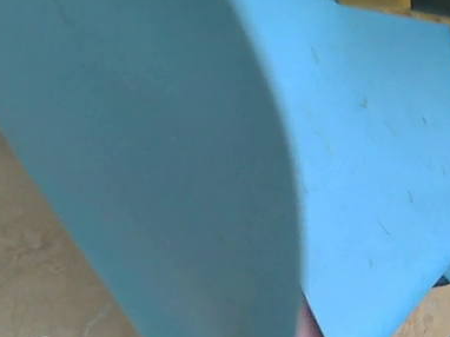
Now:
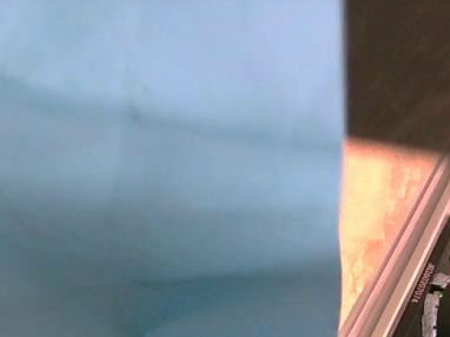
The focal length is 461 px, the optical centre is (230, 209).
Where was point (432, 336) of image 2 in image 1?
out of view
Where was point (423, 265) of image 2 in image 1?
out of view
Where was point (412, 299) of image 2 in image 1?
out of view
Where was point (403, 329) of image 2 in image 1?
out of view
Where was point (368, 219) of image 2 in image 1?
out of view
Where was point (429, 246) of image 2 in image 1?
out of view
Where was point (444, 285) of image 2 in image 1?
out of view
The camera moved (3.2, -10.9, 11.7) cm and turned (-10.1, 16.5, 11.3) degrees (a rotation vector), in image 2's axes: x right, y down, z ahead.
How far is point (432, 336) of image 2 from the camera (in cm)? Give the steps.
Same point in image 1: out of view, so can't triangulate
Depth by eye ~ 36.9 cm
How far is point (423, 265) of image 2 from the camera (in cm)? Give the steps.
Same point in image 1: out of view, so can't triangulate
Depth by eye ~ 38.5 cm
